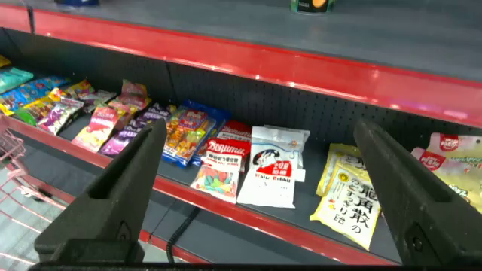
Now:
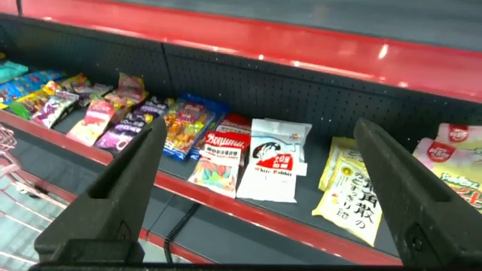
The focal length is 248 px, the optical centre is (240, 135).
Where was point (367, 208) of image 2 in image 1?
[362, 213]
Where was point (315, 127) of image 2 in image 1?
[313, 133]
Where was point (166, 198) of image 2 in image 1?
[167, 202]
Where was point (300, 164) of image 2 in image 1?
[298, 170]
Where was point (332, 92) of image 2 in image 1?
[329, 100]
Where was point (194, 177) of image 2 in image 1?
[196, 183]
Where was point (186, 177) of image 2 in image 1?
[188, 183]
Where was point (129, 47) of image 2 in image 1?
[132, 56]
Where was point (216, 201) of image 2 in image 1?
[216, 206]
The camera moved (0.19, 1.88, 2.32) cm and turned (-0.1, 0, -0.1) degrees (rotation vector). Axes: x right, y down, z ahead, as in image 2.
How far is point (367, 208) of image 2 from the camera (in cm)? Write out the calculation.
Same point in image 1: (362, 213)
Lens distortion: small
Without the rotation = (362, 213) rotated by (0.1, 0, 0.1) degrees = (362, 213)
Disparity in x = 362 - 367 = -5 px, too small to triangulate
Depth ~ 54.1 cm
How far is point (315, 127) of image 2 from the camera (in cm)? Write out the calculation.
Same point in image 1: (313, 133)
Lens distortion: small
Without the rotation = (313, 133) rotated by (0.1, 0, 0.1) degrees = (313, 133)
Disparity in y = 133 - 127 = 6 px, too small to triangulate
Depth ~ 72.4 cm
